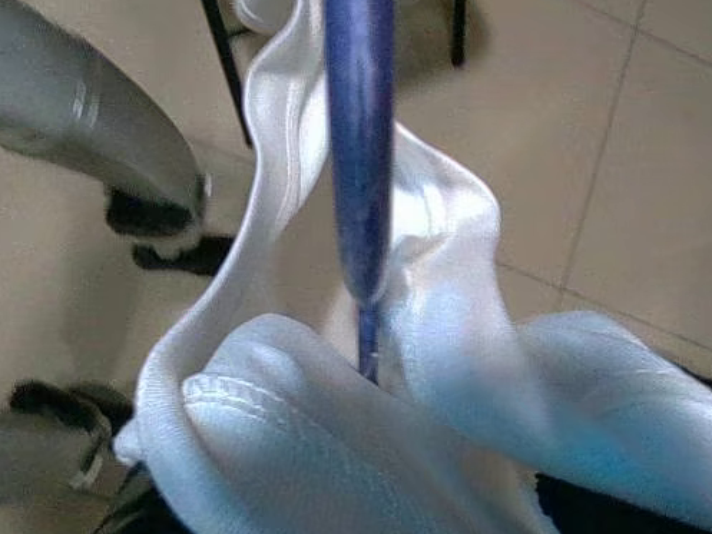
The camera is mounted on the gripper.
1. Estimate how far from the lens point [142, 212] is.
Roughly 0.584 m
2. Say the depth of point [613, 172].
Roughly 1.011 m
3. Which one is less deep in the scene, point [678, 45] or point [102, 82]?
Point [102, 82]
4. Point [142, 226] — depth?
Roughly 0.592 m
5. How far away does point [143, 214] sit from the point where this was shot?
Roughly 0.586 m
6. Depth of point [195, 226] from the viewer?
Roughly 0.650 m
